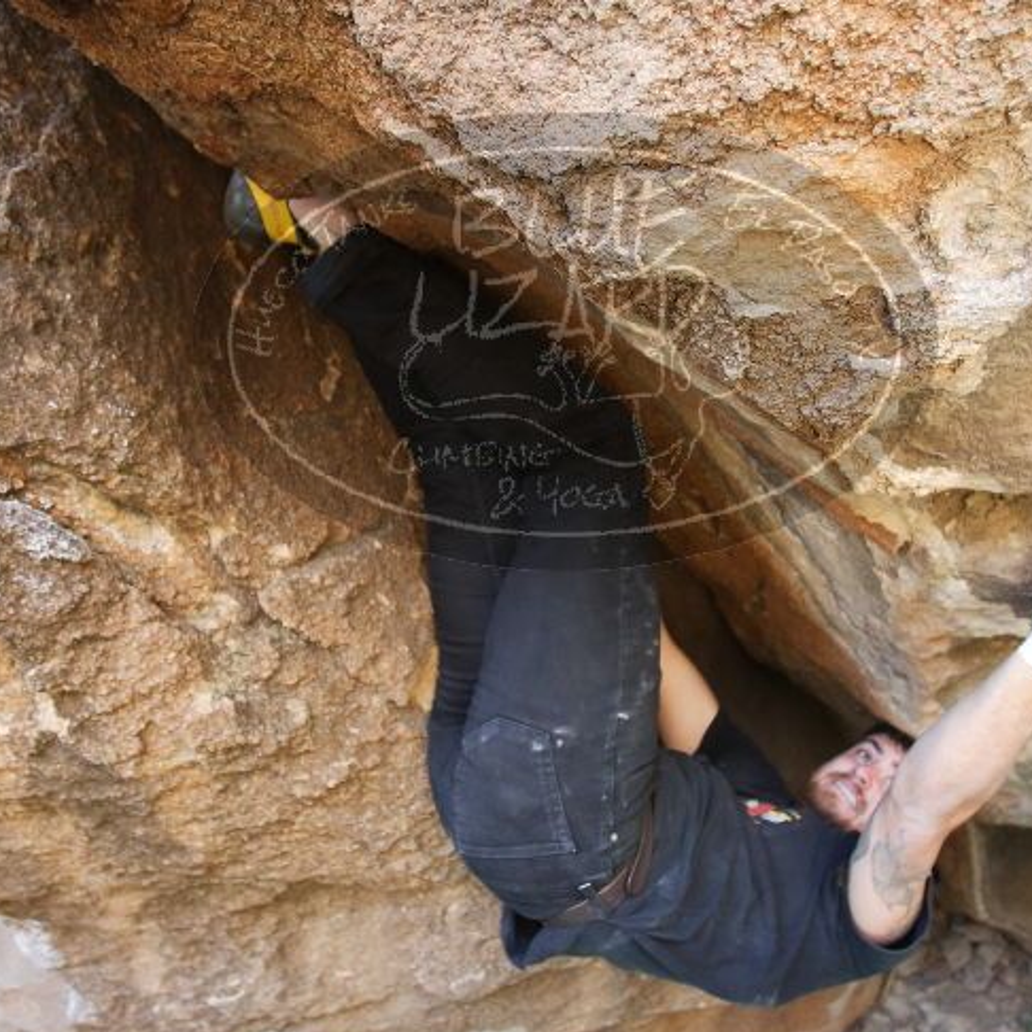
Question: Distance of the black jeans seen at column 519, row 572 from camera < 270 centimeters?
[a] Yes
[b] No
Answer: a

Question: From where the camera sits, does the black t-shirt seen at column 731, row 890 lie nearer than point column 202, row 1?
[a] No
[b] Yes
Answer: a

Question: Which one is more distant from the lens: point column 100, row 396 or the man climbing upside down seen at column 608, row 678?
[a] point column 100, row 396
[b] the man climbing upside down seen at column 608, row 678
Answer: b

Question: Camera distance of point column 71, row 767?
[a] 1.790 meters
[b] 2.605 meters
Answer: a

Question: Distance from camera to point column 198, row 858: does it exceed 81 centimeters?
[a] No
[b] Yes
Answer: b

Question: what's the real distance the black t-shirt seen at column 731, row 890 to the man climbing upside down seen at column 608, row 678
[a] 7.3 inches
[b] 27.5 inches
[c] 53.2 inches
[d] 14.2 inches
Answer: d

